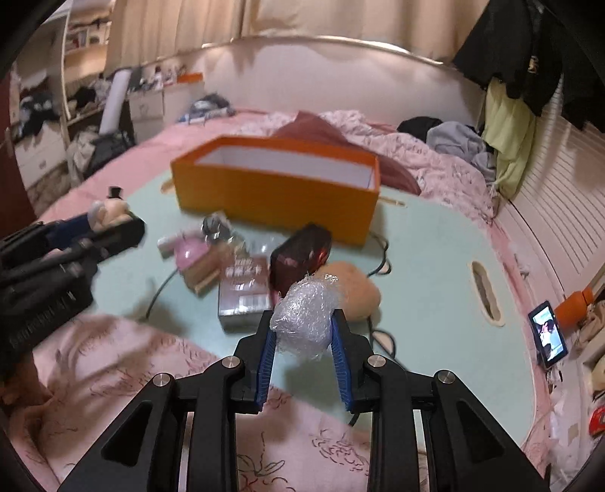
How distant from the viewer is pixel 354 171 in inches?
11.99

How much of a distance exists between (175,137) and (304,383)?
130.3 centimetres

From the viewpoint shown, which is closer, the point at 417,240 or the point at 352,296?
the point at 352,296

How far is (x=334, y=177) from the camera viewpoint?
31.7 cm

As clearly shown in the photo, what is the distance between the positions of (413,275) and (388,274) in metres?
0.030

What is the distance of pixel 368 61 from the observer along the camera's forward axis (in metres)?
0.923

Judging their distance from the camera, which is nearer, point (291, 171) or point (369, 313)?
point (369, 313)

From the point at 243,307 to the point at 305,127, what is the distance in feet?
1.382

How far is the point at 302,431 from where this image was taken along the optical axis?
3.99 inches

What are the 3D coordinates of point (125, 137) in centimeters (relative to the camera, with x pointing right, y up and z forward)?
(-128.6, 87.3, 116.0)

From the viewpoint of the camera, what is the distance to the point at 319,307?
108 mm

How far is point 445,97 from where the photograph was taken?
90.3 cm

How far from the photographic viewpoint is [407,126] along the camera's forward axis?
1.021m

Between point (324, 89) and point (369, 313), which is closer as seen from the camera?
point (369, 313)

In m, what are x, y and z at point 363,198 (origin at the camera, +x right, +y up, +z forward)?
(0.056, 0.054, 0.203)

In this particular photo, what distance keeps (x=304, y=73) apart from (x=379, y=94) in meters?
0.459

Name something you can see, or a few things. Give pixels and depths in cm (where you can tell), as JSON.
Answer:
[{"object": "packaged box", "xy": [244, 291], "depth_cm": 16.5}, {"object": "phone", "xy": [548, 333]}, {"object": "dark red case", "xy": [299, 257], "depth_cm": 17.0}, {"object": "black cable", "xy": [382, 250]}]

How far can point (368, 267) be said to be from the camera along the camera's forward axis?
22.4 centimetres
